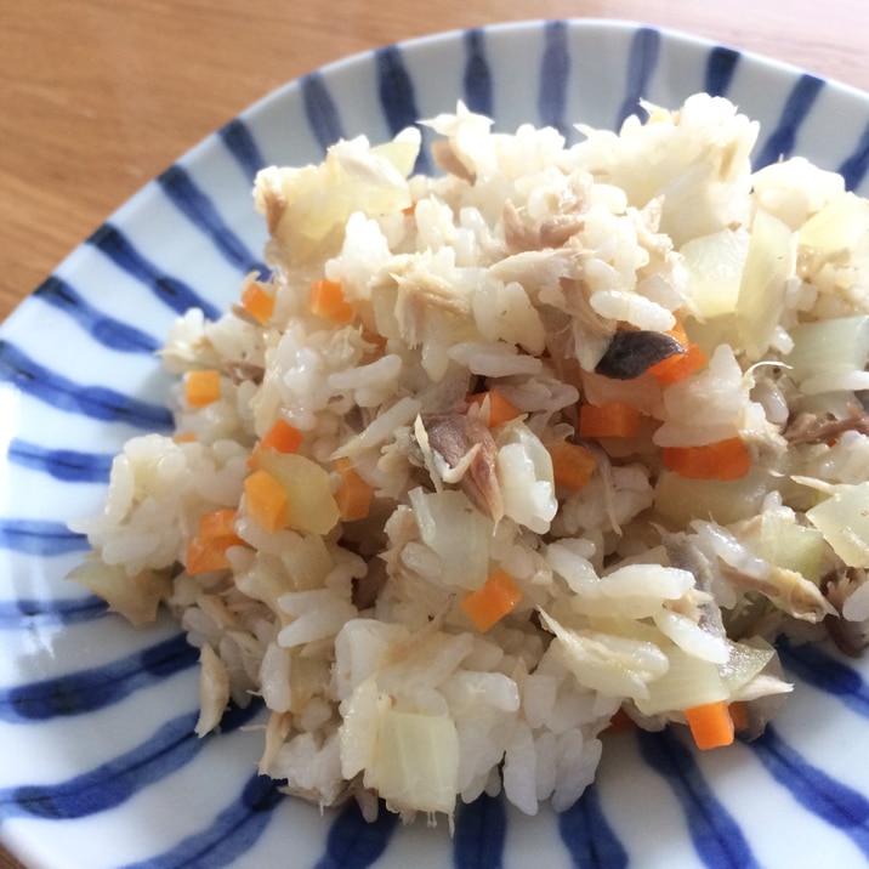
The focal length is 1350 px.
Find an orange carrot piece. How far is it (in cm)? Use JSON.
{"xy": [709, 460], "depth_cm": 15.9}
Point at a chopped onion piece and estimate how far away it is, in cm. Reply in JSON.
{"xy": [416, 762], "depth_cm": 14.9}
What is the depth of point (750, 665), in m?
0.15
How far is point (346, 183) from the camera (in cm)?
17.9
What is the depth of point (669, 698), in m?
0.15
